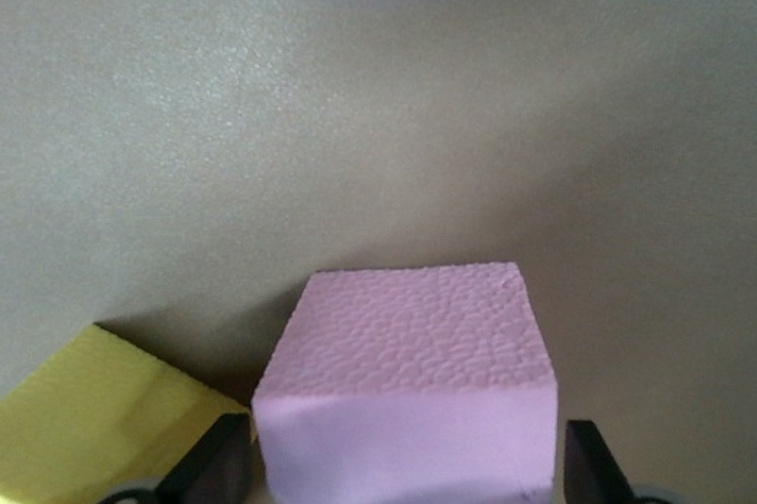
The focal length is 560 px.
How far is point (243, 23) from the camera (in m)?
0.140
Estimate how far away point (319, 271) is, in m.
0.163
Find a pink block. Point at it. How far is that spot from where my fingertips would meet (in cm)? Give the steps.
Where the fingertips would meet: at (407, 450), depth: about 16.4 cm
Pink block: at (404, 404), depth: about 10.9 cm
Forward = object depth - fingertip depth = 10.9 - 16.4 = -5.5 cm
Right of the fingertips: about 0.3 cm
Down from the fingertips: about -3.0 cm
Total distance = sqrt(forward^2 + right^2 + down^2) = sqrt((-5.5)^2 + 0.3^2 + (-3.0)^2) = 6.3 cm
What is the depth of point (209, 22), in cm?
13.9
